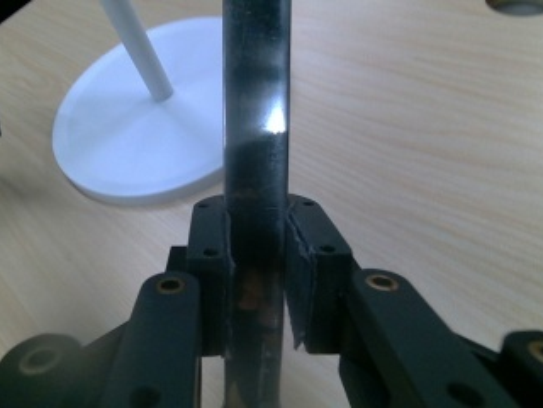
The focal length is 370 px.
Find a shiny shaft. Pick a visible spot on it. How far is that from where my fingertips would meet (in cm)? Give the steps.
Where the fingertips would meet: at (249, 225), depth ~ 11.2 cm
Shiny shaft: at (257, 19), depth ~ 8.6 cm
Forward = object depth - fingertip depth = 8.6 - 11.2 = -2.6 cm
Right of the fingertips ~ 0.0 cm
Down from the fingertips ~ -5.0 cm
Straight-line distance = sqrt(forward**2 + right**2 + down**2) = sqrt((-2.6)**2 + 0.0**2 + (-5.0)**2) = 5.6 cm
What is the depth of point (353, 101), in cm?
26.5
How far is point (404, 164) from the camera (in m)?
0.227
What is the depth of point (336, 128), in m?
0.256
